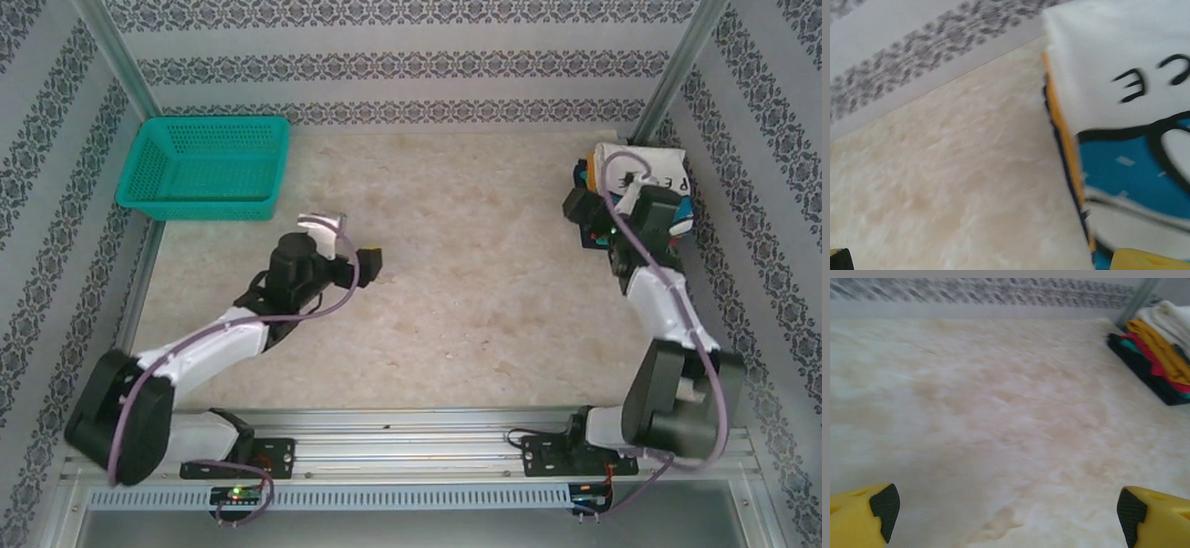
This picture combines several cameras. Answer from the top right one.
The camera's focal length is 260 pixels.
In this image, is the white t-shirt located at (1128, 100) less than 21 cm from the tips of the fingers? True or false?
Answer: true
